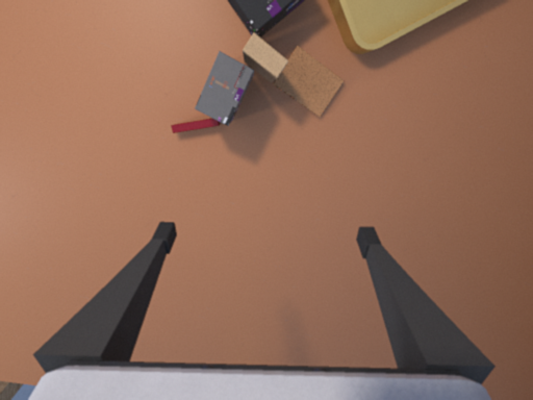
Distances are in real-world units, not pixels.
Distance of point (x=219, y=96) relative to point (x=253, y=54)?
About 50 millimeters

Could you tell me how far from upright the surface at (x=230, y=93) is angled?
About 90 deg

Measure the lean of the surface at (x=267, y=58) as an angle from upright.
About 89 deg

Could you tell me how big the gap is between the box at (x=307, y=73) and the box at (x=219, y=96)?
About 26 millimeters

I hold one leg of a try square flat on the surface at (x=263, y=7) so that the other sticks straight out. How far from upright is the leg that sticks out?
About 0 deg

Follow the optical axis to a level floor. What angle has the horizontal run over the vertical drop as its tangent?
About 18 deg

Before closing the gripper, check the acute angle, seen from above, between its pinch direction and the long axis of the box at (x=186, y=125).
About 10 deg

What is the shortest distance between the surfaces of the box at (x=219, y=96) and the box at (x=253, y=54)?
About 7 millimeters

